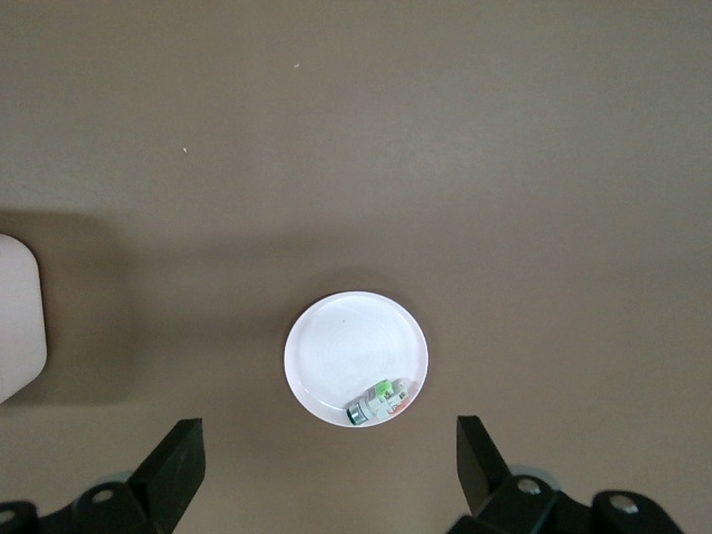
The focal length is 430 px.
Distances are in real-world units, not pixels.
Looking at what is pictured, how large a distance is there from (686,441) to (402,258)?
0.479m

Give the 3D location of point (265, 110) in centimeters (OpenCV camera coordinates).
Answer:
(-11.1, -18.9, 51.2)

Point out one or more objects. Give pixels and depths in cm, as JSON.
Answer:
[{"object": "plate", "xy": [346, 346], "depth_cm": 56.2}]

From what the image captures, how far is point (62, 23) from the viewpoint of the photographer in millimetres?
492

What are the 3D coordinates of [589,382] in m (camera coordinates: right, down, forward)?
(0.312, 0.154, 0.579)

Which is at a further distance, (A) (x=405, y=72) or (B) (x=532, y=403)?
(B) (x=532, y=403)

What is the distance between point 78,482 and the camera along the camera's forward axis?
594 mm

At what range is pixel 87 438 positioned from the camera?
583 mm

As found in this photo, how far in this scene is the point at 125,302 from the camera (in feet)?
1.808

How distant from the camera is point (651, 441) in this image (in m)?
0.595

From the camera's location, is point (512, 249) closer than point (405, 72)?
No

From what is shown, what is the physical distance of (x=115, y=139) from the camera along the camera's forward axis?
0.516 m

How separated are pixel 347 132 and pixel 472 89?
157 millimetres

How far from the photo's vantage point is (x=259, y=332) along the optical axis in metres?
0.561

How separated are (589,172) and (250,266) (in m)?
0.438

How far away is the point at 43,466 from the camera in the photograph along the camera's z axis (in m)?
0.589

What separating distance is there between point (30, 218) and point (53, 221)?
29mm
